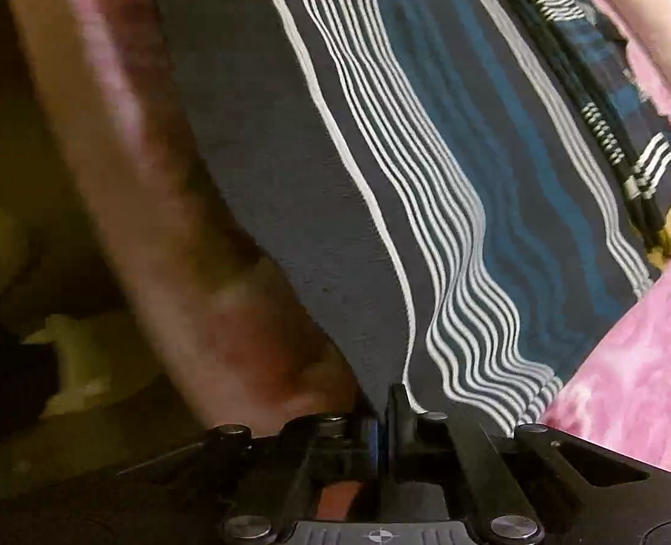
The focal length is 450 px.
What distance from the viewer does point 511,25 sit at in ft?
1.14

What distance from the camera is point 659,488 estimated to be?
0.180ft

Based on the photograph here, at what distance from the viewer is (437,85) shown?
0.28m

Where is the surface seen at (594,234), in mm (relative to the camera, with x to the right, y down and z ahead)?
(197, -31, 309)

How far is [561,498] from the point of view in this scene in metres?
0.06

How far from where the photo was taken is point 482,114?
0.942ft

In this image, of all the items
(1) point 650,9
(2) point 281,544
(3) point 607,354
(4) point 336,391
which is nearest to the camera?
(2) point 281,544

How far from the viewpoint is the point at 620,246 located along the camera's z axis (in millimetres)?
325

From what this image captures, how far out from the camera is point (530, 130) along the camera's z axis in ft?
1.00

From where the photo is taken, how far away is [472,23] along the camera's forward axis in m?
0.32

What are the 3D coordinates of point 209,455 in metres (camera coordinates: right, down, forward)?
(-0.025, 0.035, 0.080)

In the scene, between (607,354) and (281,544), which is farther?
(607,354)

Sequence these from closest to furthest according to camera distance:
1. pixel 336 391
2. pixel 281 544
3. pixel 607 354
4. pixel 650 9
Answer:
pixel 281 544 < pixel 336 391 < pixel 607 354 < pixel 650 9

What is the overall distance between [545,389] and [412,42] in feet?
0.79

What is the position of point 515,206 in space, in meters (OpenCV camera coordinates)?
(0.115, -0.044, 0.276)

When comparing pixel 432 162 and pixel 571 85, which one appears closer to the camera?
pixel 432 162

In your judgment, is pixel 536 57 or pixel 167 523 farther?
pixel 536 57

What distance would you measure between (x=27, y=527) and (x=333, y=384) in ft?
0.53

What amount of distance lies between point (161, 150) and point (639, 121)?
18.29 inches

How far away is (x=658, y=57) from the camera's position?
1.711ft

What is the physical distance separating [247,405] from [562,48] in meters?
0.43

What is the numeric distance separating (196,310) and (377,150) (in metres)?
0.12

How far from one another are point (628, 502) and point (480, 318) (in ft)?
0.62
